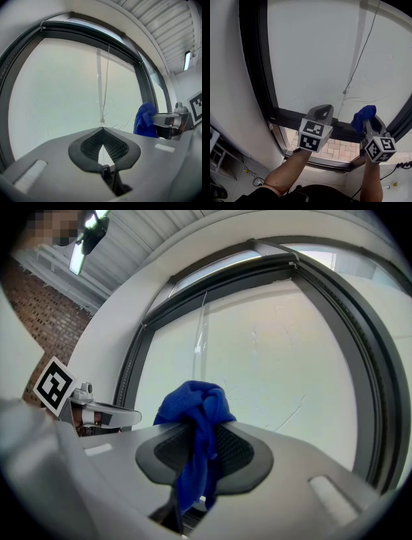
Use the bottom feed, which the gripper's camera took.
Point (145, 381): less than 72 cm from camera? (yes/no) yes
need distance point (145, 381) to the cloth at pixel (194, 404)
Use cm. 46.3 cm
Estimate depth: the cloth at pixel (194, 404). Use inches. 3.6 in
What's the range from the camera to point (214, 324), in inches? 13.6 in
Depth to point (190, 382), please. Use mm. 104 mm
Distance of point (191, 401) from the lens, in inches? 3.6 in
